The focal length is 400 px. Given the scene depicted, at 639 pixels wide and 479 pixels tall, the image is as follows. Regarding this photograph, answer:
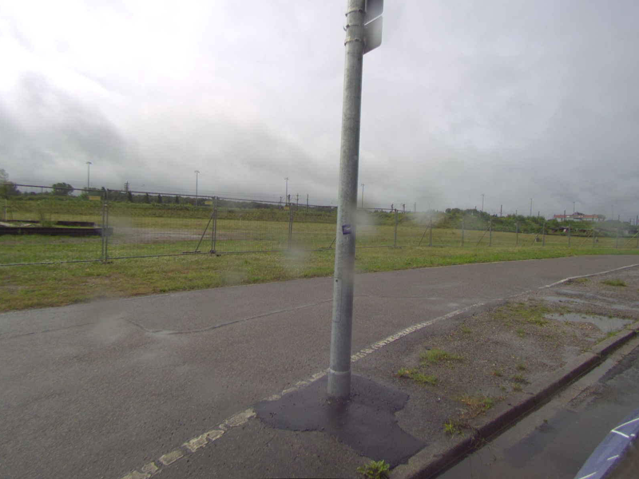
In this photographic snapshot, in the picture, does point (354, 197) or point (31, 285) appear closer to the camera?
point (354, 197)

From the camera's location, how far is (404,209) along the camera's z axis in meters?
20.9

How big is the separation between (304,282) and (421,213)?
15047mm

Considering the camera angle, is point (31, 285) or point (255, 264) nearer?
point (31, 285)

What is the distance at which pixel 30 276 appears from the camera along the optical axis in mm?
7655

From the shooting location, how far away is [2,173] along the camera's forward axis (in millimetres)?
34769

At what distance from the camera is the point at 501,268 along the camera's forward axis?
13417mm

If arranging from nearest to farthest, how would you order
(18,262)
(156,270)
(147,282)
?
(147,282), (156,270), (18,262)

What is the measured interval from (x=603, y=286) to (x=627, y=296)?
182 centimetres

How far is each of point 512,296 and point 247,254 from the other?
818cm

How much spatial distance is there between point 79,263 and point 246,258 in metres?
4.29

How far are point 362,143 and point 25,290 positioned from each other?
5995 mm

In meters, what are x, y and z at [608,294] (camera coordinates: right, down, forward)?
(6.84, 1.26, 9.68)

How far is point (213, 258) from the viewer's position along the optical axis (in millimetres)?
11913

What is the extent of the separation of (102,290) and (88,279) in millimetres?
1532

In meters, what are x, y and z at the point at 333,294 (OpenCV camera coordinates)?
(0.25, 0.97, 7.26)

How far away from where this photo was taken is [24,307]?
5.26 metres

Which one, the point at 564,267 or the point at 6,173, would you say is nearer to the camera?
the point at 564,267

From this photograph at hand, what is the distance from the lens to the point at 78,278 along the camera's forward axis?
7.60 meters

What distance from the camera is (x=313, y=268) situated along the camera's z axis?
396 inches

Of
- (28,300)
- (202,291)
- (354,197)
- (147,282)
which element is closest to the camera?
(354,197)

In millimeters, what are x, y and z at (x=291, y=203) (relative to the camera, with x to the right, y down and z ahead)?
(-1105, -1362, 15507)

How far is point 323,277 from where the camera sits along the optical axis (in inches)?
355
